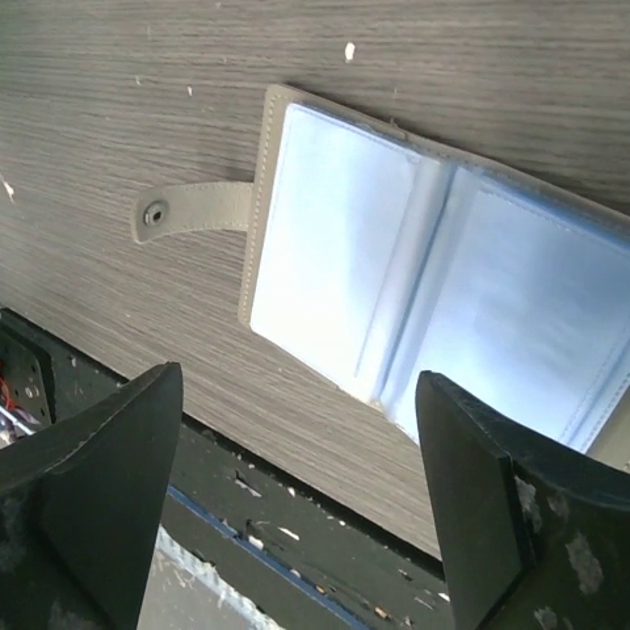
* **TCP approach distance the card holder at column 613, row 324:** 0.8 cm
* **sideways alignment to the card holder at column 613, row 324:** right: 8.1 cm
